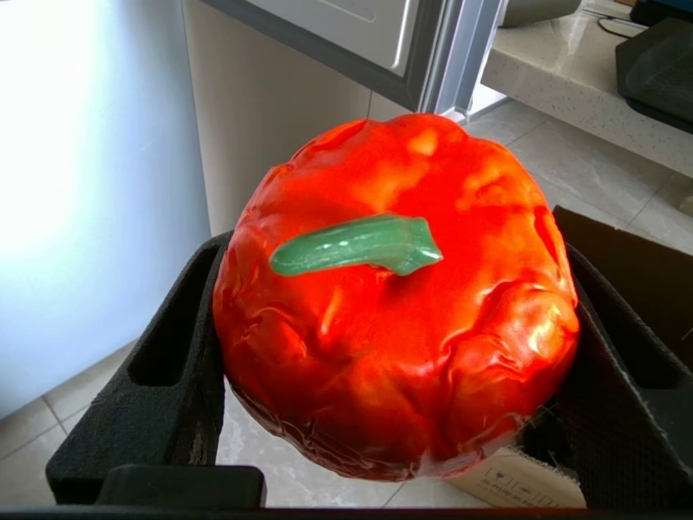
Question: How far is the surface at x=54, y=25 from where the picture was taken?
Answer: 65.3 centimetres

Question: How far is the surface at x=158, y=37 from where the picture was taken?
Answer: 76.8 centimetres

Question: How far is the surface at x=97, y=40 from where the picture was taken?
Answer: 70.4 centimetres

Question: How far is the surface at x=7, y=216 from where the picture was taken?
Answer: 74.6 centimetres

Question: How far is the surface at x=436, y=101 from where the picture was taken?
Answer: 44.5 centimetres

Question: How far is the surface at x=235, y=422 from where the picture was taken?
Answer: 104.1 centimetres

